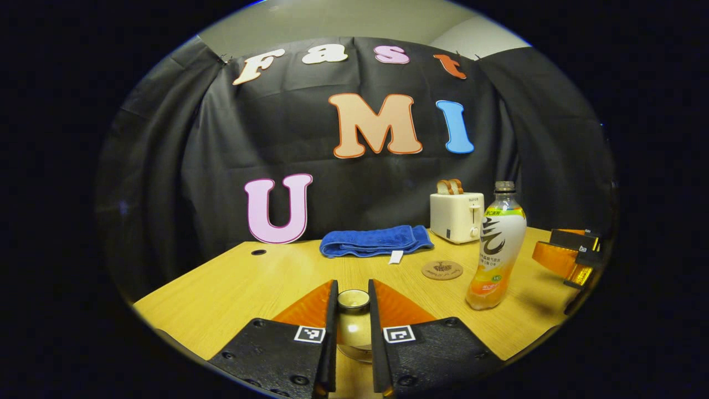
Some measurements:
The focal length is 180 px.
For this image, is the round coaster @ <442, 270> less than 60 centimetres away from the camera? Return JSON. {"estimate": true}
I want to know how far the bottle @ <497, 249> is from the camera. Give it in cm. Return JSON. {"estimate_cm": 14.3}
Looking at this photo, is the folded blue towel @ <375, 241> farther from the camera than the point at <282, 98>? Return JSON. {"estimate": false}
Say the depth of the point at <334, 120>. Give it in cm. Return JSON. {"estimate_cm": 60.8}
Can you tell if the point at <311, 257> is more than 100 centimetres away from the camera? Return JSON. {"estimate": false}
I want to know how far the point at <396, 274> is from the camera. Give it in cm. Return JSON. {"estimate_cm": 33.5}
Can you tell if the point at <483, 98> is closer to the camera than the point at <466, 209>? Return JSON. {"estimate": false}
How far is the point at <329, 199> from where the picture was taken, in cm? Return JSON. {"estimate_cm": 66.5}
